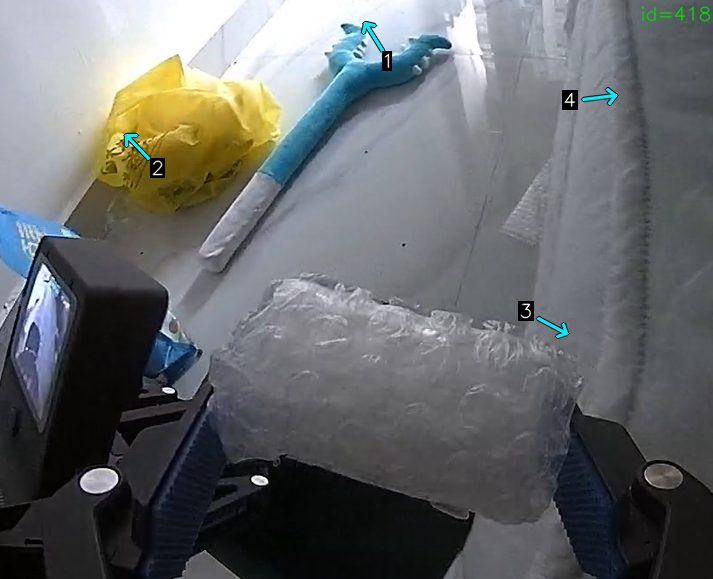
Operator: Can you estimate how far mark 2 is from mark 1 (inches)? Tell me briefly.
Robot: 24.7 inches or so.
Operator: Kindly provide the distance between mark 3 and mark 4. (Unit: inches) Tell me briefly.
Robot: approx 5.3 inches
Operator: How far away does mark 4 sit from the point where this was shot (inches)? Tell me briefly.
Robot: Depth: 9.8 inches.
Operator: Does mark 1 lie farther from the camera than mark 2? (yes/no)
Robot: Yes.
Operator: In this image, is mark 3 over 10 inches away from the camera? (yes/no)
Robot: No.
